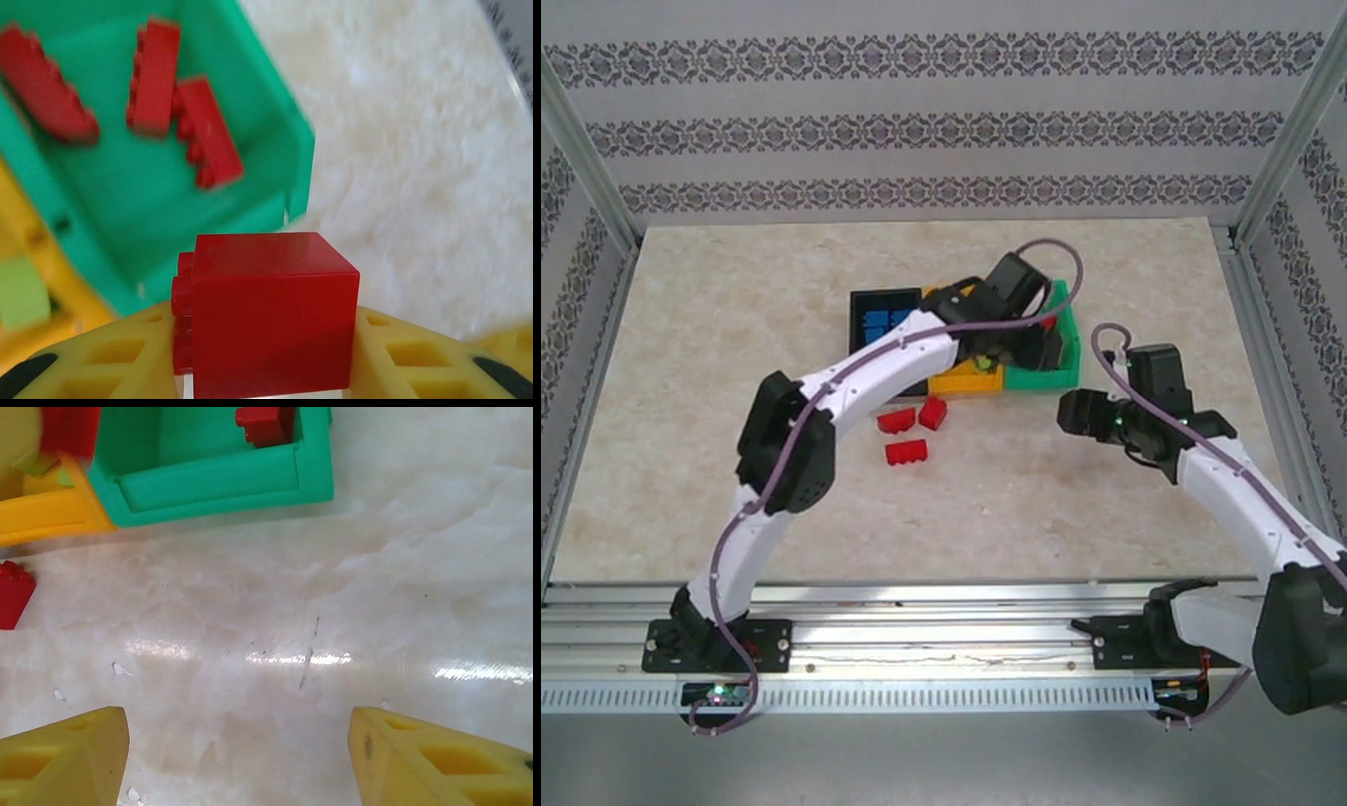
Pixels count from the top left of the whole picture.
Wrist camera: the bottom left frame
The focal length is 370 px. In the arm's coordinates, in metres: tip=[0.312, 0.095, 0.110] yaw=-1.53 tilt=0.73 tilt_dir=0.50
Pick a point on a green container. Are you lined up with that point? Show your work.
Green container: pixel (218, 482)
Spot straight below the gripper: (310, 692)
Gap right in the picture ≈ -0.032 m
Gap up in the picture ≈ 0.100 m
Picture right, in the arm's axes = (cos(yaw), sin(yaw)) = (cos(-1.53), sin(-1.53)) = (0.041, -0.999)
Picture up, in the arm's axes = (-sin(yaw), cos(yaw)) = (0.999, 0.041)
Move = gap right × picture right + gap up × picture up = -0.032 × (0.041, -0.999) + 0.100 × (0.999, 0.041) = (0.099, 0.036) m
Goal = tip + move = (0.312, 0.095) + (0.099, 0.036) = (0.411, 0.131) m
Length of the move = √(0.099² + 0.036²) = 0.105 m
Lined up (within 0.02 m)? 0.105 ≥ 0.02, so no
